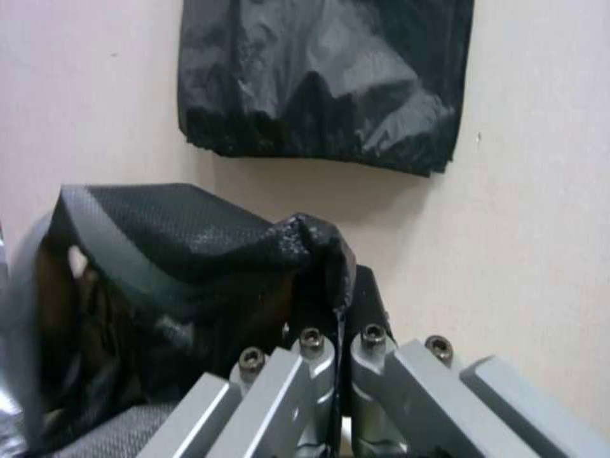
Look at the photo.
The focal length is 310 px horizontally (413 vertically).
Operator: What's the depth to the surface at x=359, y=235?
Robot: 40.5 centimeters
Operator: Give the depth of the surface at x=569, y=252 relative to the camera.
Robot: 34.3 centimeters
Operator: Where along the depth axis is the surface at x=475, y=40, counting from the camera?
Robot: 32.6 centimeters
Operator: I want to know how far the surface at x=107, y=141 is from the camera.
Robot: 46.2 centimeters
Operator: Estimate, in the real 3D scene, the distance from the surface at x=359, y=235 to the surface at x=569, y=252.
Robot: 23.3 centimeters
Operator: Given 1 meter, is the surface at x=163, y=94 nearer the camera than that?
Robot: yes
